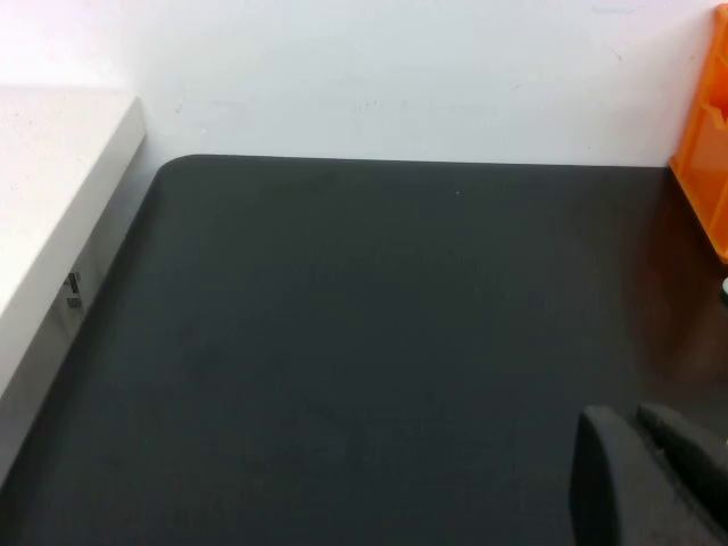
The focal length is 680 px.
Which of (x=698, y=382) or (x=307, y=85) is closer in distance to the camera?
(x=698, y=382)

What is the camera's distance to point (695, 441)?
0.315ft

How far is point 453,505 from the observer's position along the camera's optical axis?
0.307m

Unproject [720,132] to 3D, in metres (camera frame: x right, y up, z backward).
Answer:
(0.237, 0.098, -0.455)

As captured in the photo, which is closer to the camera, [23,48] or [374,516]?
[374,516]

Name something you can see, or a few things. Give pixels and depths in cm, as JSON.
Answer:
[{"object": "white ledge", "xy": [57, 217], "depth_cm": 40.8}, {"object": "holder", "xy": [708, 149], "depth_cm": 47.1}]

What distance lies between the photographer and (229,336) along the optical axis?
0.388 meters

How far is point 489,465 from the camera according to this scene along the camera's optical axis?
0.323 metres

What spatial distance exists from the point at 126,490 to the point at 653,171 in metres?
0.432

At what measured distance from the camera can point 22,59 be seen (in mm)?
522

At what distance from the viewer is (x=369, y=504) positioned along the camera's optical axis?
30.7 cm

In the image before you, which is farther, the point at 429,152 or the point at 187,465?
the point at 429,152

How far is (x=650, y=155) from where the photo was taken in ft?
1.745

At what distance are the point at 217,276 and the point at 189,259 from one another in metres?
0.027

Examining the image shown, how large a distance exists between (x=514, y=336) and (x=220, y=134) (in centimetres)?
29.1

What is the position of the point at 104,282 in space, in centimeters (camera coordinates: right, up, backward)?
(-15.6, 0.0, -42.2)

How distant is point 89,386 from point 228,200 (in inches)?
7.12

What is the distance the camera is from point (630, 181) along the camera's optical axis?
51.6 cm
